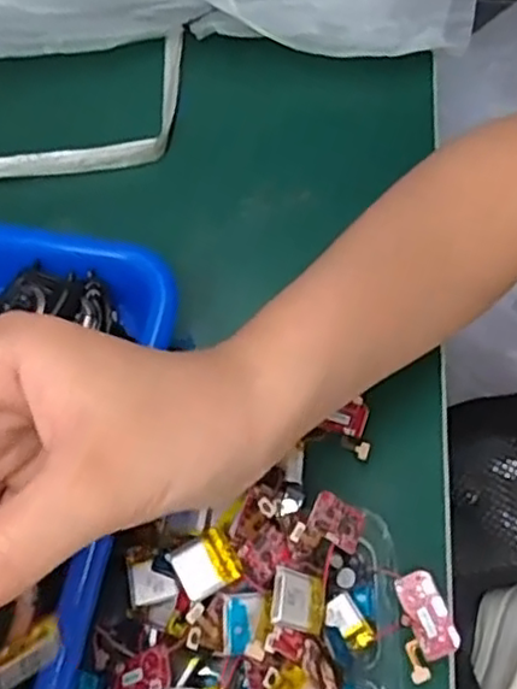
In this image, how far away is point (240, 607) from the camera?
0.869ft

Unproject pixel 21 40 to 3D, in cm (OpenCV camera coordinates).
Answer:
(-12.8, -16.6, 40.3)

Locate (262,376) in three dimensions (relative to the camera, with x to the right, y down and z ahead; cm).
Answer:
(0.2, 0.9, 23.1)

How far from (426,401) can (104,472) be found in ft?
0.564

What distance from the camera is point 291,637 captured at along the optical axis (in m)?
0.265

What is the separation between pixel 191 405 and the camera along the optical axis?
22.2 cm

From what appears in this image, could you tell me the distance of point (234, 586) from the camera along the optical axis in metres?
0.270

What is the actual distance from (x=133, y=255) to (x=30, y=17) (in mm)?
173

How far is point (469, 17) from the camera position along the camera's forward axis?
41.2 cm

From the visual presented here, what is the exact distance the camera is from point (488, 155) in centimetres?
32.1

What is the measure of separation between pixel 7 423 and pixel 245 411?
0.220ft

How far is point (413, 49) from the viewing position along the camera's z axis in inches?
16.05

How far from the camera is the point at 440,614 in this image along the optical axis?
283mm

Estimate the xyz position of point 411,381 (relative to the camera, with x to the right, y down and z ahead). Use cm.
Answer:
(6.7, 1.5, 32.7)

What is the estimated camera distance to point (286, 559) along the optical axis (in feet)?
0.915

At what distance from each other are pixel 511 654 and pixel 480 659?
23 millimetres
